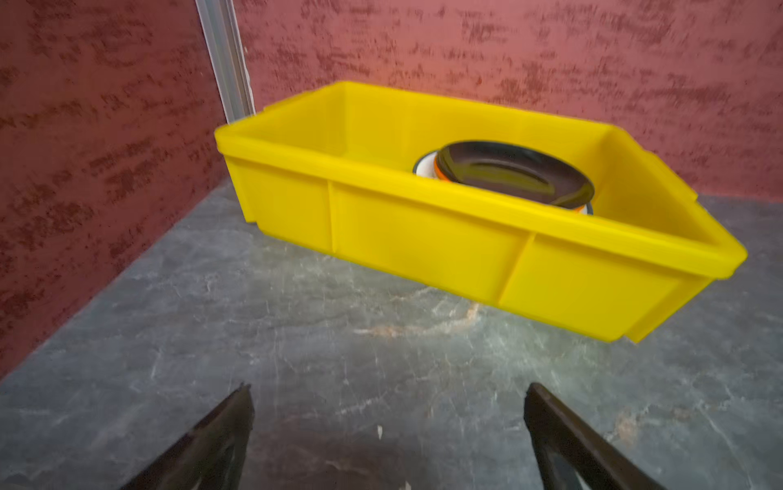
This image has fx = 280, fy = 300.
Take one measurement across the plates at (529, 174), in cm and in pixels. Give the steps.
Actual size ~ 14.9 cm
Edges: (435, 152), (594, 190)
Apparent size = sqrt((594 - 435)**2 + (190 - 152)**2) = 163 px
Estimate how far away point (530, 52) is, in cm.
37.7
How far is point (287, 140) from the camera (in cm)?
30.0
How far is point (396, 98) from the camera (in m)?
0.38
